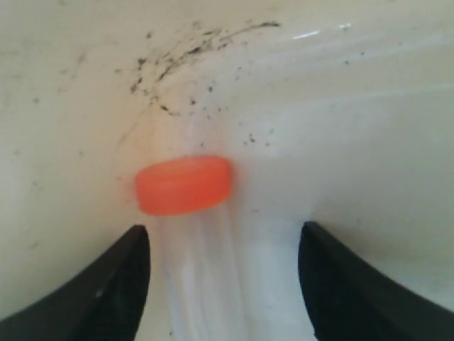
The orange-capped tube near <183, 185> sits 29 mm from the gripper's fingertips.
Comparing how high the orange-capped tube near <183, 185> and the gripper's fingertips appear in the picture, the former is higher.
